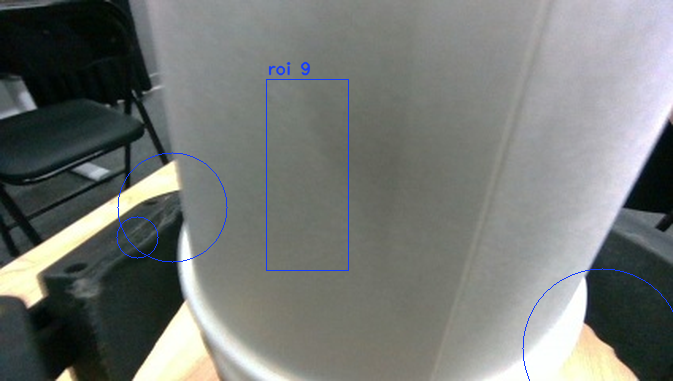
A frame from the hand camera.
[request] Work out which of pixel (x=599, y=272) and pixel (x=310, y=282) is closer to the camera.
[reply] Pixel (x=310, y=282).
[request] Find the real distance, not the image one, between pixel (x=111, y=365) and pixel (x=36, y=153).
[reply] Roughly 117.9 cm.
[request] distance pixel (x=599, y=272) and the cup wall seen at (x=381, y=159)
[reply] Roughly 6.1 cm.
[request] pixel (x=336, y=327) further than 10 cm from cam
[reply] No.
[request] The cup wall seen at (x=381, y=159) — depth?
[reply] Roughly 3.8 cm.
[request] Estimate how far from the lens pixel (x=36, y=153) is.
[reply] Roughly 93.4 cm.
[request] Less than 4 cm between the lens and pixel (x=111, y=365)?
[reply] No.
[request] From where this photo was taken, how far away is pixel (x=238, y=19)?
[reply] Roughly 3.6 cm.
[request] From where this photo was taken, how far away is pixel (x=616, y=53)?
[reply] Roughly 3.4 cm.
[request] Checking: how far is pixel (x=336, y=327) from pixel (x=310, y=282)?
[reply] Roughly 0.9 cm.
